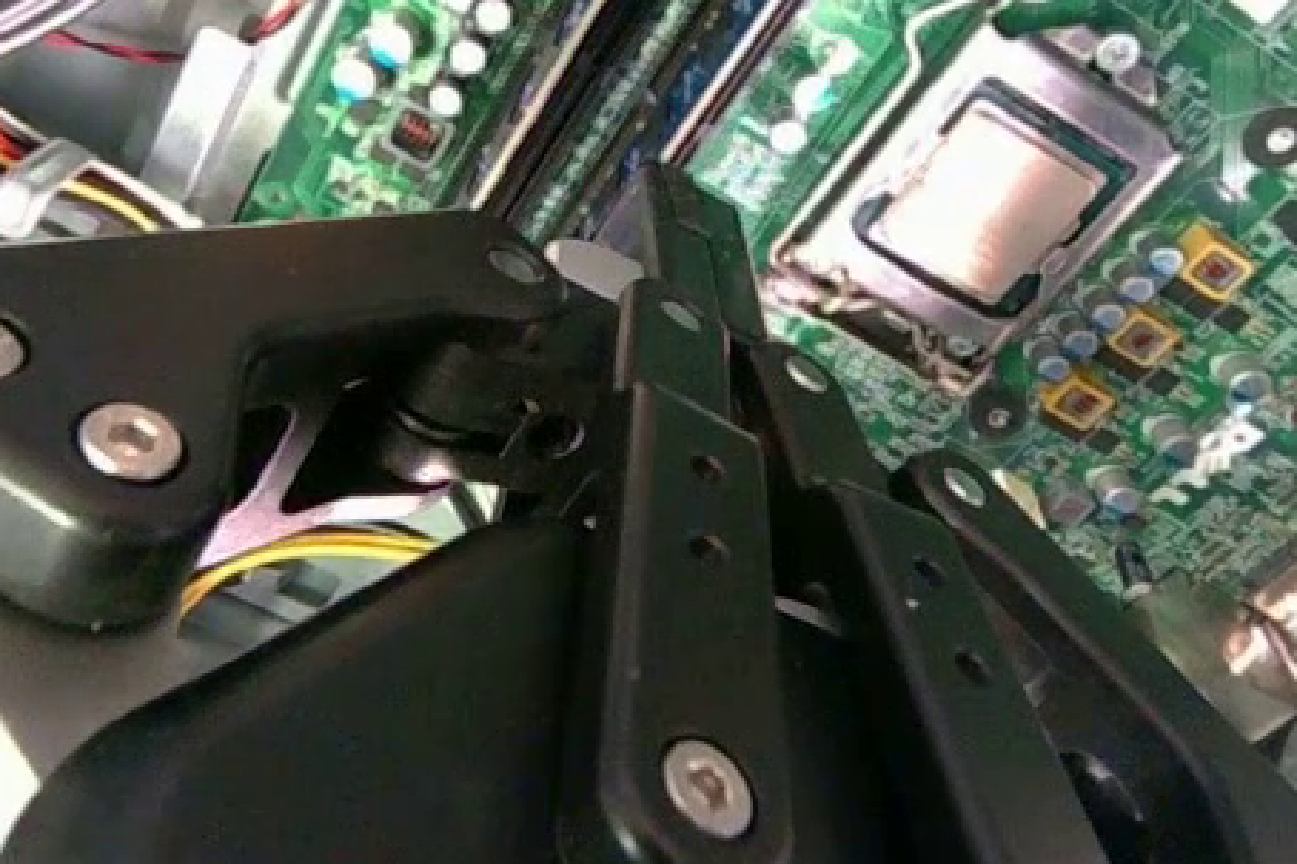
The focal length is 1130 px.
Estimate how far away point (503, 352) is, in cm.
11.3
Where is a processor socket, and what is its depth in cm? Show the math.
Pixel: (962, 212)
Opposite edges: (850, 329), (1095, 71)
Span in the image = sqrt((1095 - 850)^2 + (329 - 71)^2) = 356 px
Physical span ≈ 6.5 cm
Distance from the camera = focal length * physical span / span in the image = 1130 * 6.5 / 356 = 20.6 cm
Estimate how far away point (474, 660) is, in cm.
7.5
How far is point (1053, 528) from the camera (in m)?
0.254
